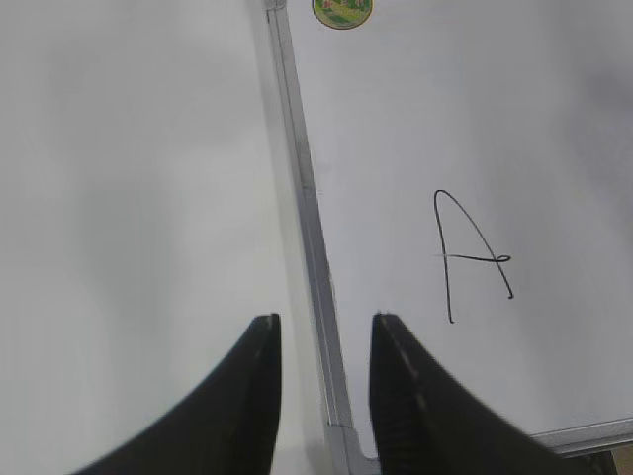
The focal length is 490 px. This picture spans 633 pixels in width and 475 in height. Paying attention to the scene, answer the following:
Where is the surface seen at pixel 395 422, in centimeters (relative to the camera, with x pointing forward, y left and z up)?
(9.1, -1.5, -3.7)

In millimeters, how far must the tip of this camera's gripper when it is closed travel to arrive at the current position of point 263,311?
280

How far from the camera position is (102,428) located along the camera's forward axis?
1.200 feet

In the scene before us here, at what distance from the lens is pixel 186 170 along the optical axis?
1.400 feet

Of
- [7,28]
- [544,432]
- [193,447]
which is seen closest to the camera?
[193,447]

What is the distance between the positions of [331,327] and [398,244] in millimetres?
89

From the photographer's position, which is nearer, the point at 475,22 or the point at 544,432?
the point at 544,432

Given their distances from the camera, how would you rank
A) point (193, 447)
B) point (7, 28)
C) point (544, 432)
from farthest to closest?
point (7, 28)
point (544, 432)
point (193, 447)

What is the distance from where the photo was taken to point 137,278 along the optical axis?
39.9 centimetres

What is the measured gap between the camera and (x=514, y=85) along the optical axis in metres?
0.457

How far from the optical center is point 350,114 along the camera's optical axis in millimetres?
445

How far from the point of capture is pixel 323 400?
0.375 metres

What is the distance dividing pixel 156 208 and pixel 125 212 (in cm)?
2.6

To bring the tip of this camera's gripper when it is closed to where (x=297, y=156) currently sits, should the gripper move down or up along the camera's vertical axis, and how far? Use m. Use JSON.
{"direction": "up", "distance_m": 0.093}

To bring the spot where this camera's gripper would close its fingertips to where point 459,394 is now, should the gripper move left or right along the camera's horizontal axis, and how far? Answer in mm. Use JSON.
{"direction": "right", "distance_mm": 21}

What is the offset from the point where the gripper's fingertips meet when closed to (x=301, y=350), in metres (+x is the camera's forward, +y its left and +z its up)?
(0.265, 0.015, -0.067)

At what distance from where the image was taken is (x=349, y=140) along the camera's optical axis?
0.437 meters

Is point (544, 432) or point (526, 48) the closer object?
point (544, 432)

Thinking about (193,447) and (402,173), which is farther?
(402,173)

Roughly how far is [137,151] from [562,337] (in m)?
0.387

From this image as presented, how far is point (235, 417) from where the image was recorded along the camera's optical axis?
75 mm

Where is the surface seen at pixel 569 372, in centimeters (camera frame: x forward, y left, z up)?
(38.4, -19.7, -11.8)

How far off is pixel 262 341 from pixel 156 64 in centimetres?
41.8

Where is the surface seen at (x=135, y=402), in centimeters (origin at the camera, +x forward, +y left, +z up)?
(37.2, 13.7, -13.7)

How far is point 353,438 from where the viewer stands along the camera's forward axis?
14.40 inches

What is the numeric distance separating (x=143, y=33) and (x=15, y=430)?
0.354 meters

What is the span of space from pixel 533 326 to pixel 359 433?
0.163 metres
